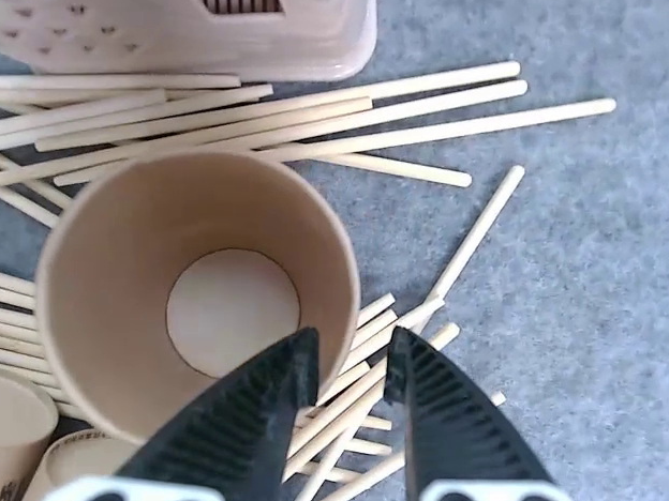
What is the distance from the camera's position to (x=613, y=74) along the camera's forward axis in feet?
0.62

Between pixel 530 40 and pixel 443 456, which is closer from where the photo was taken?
pixel 443 456

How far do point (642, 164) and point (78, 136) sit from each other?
0.737 feet

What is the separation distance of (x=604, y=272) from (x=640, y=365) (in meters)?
0.04

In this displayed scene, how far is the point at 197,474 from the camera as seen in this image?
8.1 cm

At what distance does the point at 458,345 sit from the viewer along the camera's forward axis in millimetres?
199

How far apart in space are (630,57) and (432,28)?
79 mm

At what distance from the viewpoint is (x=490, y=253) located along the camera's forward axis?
19.5 centimetres

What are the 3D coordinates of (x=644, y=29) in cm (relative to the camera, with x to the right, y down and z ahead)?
(12.3, -8.8, 18.8)

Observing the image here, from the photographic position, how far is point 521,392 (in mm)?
198

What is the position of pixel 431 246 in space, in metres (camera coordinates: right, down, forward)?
(0.040, -0.002, 0.197)

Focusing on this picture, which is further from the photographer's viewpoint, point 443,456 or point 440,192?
point 440,192

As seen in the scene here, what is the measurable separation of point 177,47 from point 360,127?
0.07 m

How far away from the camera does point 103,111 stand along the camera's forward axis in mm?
194

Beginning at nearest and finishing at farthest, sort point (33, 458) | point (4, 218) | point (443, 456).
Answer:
point (443, 456)
point (33, 458)
point (4, 218)

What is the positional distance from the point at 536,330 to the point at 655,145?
8.8 centimetres

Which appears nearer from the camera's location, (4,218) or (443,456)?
(443,456)

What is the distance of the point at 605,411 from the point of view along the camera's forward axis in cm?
19.6

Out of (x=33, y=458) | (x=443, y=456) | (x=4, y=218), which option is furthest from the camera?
(x=4, y=218)

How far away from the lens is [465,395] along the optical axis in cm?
10.0

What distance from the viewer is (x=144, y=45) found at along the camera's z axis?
0.541 ft

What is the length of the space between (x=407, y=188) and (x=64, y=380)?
5.33 inches

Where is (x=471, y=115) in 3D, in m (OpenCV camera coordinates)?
(0.055, -0.055, 0.194)
